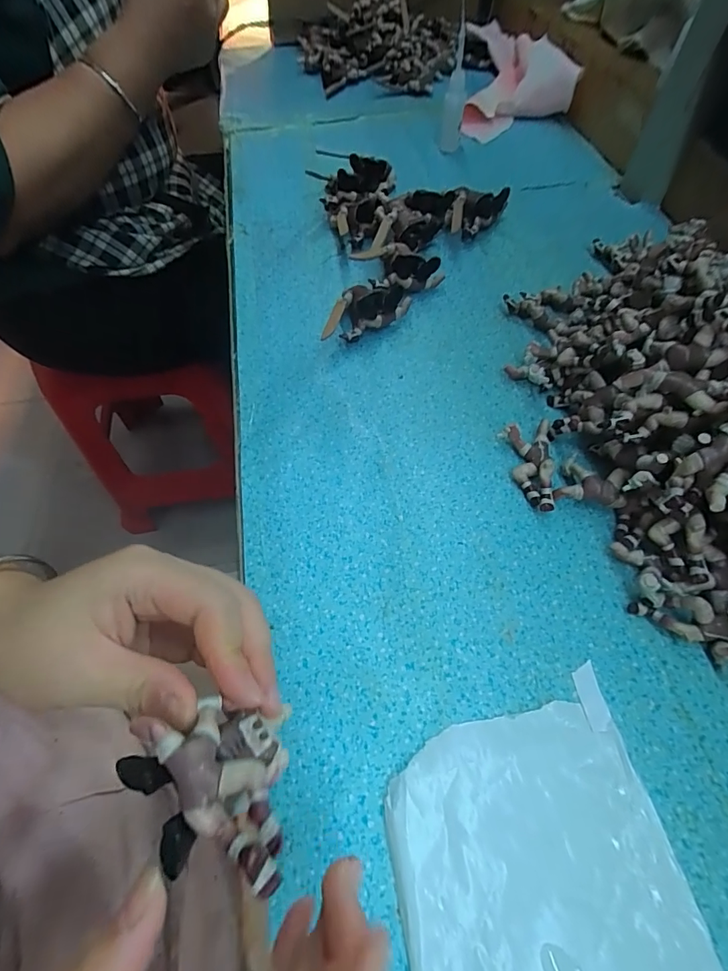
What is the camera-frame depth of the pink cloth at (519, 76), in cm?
56.4
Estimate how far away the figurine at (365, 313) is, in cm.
34.6
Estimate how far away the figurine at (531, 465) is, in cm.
28.0
